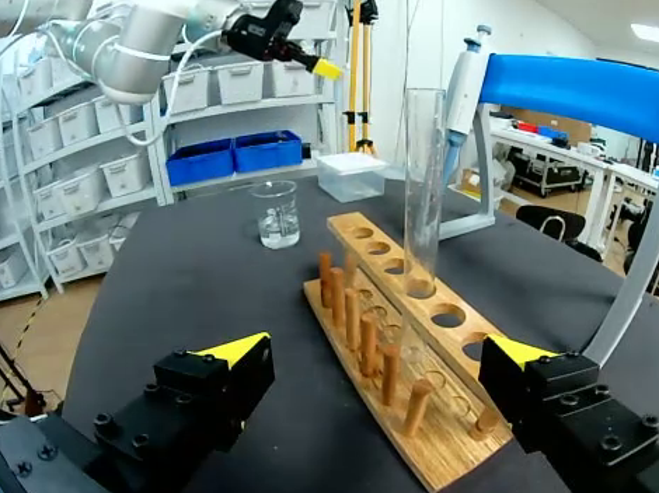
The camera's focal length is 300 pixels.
As seen in the photo, which lies farther from the camera: point 205,259 or point 419,38?
Measured from the camera, the farther of point 205,259 and point 419,38 is point 419,38.
Is point 297,460 nearer to the point the photo was taken from than point 132,244?
yes
camera to point 187,72 distance pls
Along the camera's viewing axis, point 187,72 is 1.27 m out.
